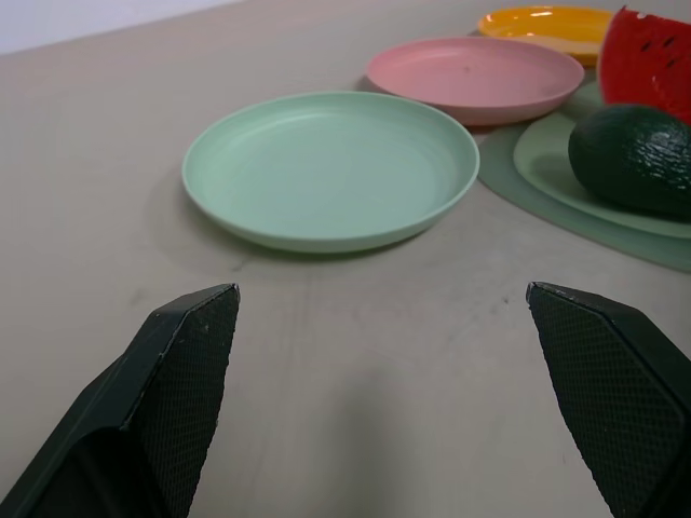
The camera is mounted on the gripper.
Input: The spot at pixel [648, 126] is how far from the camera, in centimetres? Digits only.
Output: 22.6
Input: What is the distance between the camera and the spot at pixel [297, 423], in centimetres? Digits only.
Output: 16.2
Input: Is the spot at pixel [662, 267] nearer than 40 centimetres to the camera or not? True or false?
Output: True.
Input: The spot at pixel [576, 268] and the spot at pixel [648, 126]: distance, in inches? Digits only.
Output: 3.4
